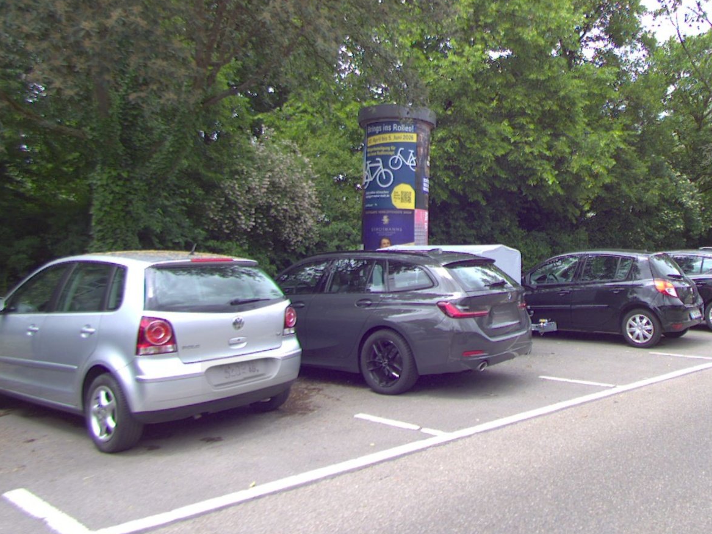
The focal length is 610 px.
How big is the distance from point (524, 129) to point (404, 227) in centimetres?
892

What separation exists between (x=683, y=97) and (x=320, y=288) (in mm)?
29718

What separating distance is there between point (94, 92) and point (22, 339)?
5.99m

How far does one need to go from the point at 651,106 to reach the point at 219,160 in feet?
66.1

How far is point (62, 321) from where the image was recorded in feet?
17.4

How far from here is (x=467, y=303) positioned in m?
5.90

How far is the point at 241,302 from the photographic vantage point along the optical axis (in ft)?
16.5

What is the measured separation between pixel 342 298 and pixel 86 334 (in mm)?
2578

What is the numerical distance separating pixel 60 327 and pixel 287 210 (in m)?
11.2

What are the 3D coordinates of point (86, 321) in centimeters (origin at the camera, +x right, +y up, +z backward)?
(-208, -40, -506)

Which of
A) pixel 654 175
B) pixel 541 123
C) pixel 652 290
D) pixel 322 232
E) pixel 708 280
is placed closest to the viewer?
pixel 652 290

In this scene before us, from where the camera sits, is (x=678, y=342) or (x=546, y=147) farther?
(x=546, y=147)

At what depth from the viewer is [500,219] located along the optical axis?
19.6m

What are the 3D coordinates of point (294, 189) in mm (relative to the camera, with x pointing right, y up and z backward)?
(-1610, 2017, -16514)

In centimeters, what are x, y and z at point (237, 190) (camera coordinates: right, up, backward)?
(-291, 184, -1552)

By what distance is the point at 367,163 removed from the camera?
12182 mm

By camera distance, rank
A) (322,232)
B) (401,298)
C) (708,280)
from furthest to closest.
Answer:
(322,232)
(708,280)
(401,298)

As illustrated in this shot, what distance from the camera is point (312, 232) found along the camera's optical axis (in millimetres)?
16962

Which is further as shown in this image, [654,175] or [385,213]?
[654,175]

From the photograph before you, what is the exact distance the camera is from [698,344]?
28.5 ft

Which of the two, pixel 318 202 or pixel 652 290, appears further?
pixel 318 202

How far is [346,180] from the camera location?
18882mm

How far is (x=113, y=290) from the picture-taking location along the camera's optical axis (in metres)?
4.92
